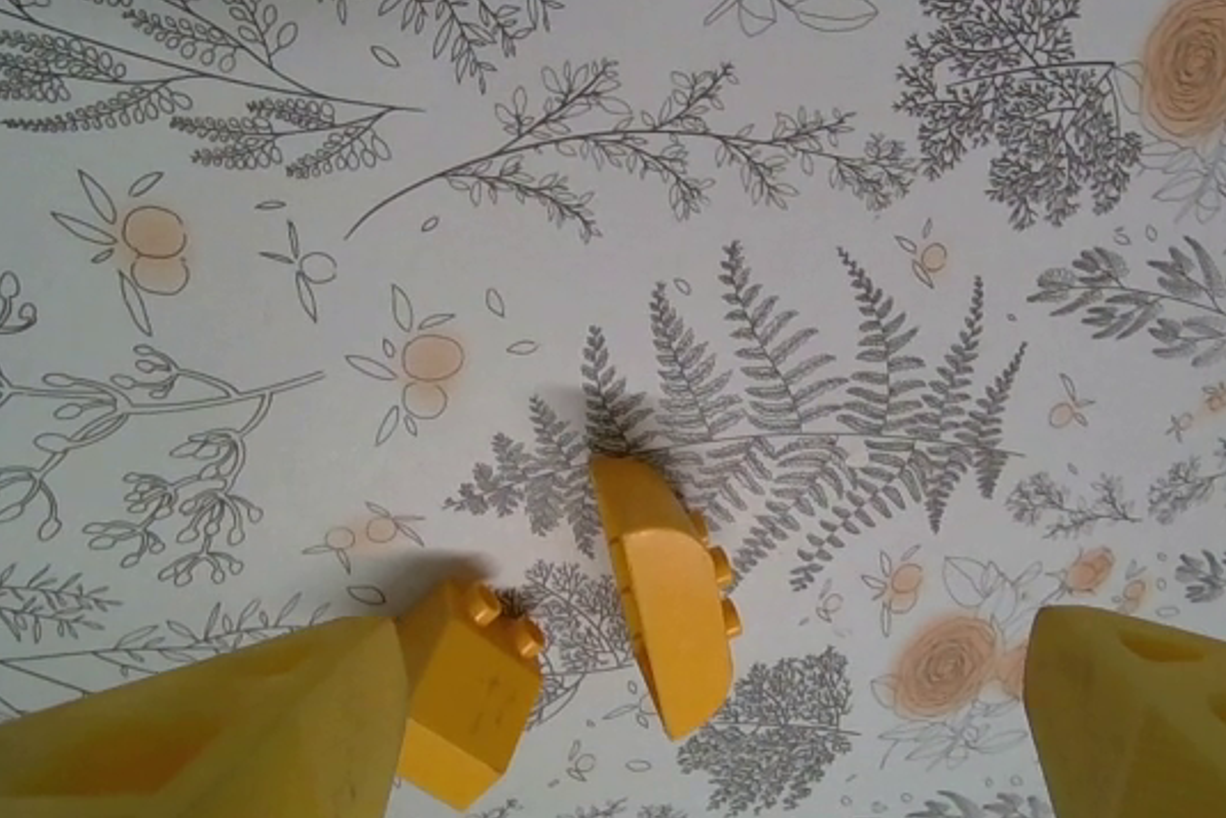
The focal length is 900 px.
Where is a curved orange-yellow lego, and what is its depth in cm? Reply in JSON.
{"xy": [665, 590], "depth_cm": 19.7}
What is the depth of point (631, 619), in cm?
21.9
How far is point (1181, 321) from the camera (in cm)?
26.9
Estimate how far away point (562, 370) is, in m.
0.206
